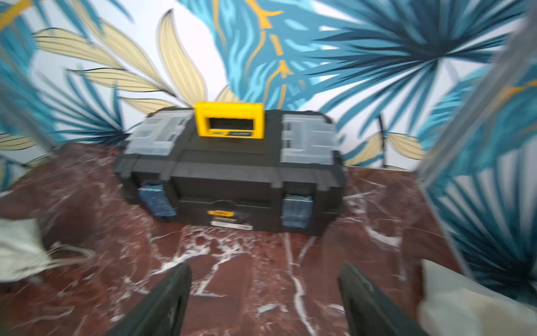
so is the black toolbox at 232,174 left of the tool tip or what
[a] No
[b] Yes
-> [b]
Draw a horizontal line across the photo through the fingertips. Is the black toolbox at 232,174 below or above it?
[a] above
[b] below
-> [a]
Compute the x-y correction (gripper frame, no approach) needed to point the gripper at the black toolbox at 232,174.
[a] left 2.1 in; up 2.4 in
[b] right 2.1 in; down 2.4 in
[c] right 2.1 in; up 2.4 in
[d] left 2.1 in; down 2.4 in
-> [d]
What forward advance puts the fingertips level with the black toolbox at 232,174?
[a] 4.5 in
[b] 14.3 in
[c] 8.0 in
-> [c]
